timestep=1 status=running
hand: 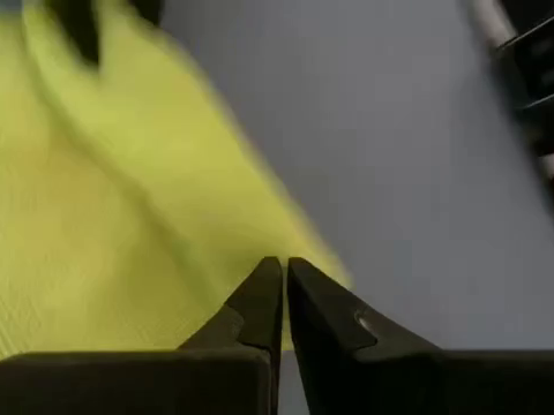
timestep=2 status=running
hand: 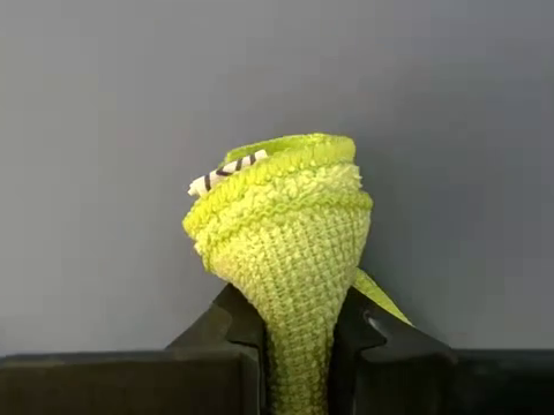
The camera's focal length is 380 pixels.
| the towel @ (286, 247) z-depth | 75 mm |
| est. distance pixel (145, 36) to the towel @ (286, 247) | 82 mm |
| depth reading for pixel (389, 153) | 105 mm |
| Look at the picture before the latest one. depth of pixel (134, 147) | 137 mm |
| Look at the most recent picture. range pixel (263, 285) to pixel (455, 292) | 67 mm |
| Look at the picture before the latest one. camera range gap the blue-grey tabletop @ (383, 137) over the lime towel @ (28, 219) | 84 mm |
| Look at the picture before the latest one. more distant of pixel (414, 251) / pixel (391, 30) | Pixel (391, 30) |
